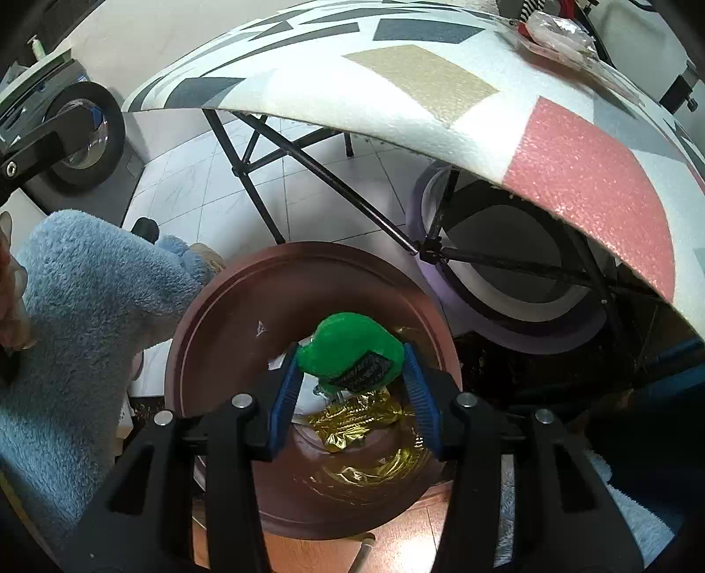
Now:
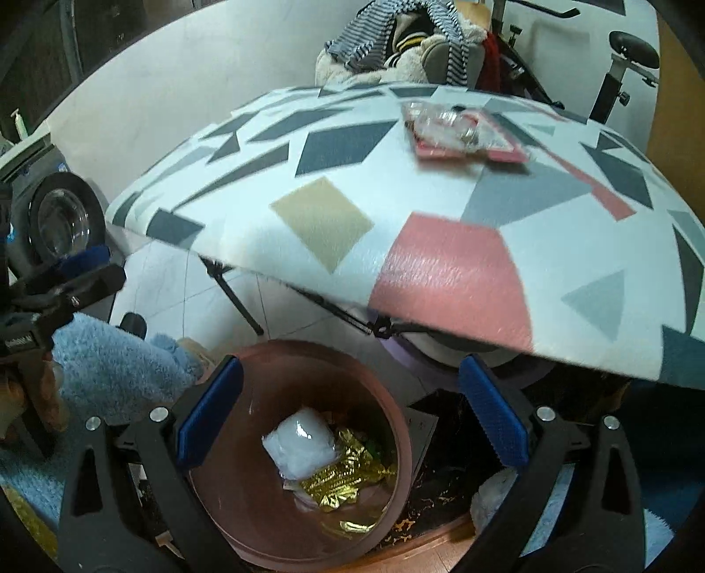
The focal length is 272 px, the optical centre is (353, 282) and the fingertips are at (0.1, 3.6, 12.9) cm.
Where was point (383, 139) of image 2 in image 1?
[476, 35]
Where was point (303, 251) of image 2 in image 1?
[401, 99]
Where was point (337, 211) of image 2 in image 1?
[441, 67]
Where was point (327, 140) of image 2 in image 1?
[406, 25]
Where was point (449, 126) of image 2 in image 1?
[568, 35]
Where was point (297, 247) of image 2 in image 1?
[391, 93]
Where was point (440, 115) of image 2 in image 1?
[557, 22]
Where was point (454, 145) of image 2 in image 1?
[573, 54]
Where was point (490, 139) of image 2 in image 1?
[600, 68]
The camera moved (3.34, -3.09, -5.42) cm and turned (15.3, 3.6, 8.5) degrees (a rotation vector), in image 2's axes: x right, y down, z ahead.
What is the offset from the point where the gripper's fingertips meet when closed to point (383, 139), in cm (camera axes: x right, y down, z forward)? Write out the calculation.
In image 1: (476, 35)
Lens distortion: too large to triangulate
Depth by eye ~ 24.9 cm
Right of the camera ~ 3.1 cm
Down from the camera ~ -14.6 cm
Offset = (right, down, depth) - fingertips = (3.1, -14.6, 24.9) - (0.1, 3.6, 12.9) = (3.0, -18.2, 12.0) cm
Between the fingers? no
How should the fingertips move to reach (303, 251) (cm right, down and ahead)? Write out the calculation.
In image 1: (401, 99)
Lens distortion: too large to triangulate
Depth by eye ~ 16.0 cm
Right of the camera = (x - centre x) * depth / focal length = (303 - 353) * 16.0 / 272 = -2.9 cm
Down from the camera = (y - centre y) * depth / focal length = (251 - 282) * 16.0 / 272 = -1.8 cm
Offset = (right, down, depth) - fingertips = (-2.9, -1.8, 16.0) - (0.1, 3.6, 12.9) = (-3.0, -5.4, 3.1) cm
Between the fingers? no
